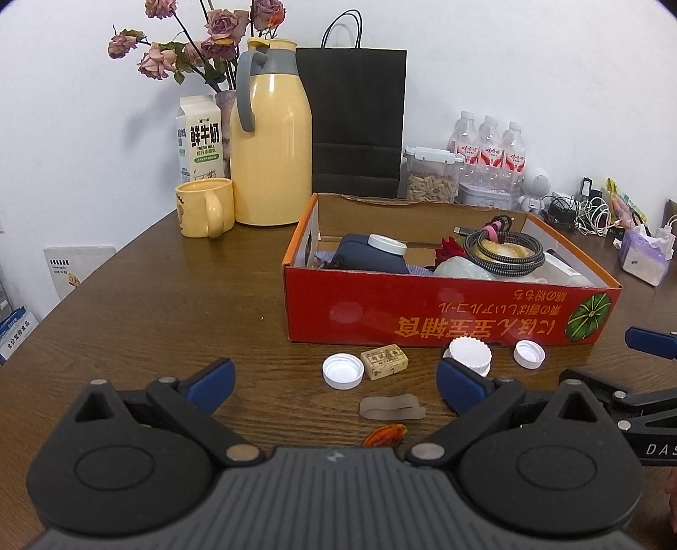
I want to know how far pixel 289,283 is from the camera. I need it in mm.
230
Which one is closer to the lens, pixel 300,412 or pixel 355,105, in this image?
pixel 300,412
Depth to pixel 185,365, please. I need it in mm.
230
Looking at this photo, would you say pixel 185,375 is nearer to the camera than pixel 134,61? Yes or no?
yes
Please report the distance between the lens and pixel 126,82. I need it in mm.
574
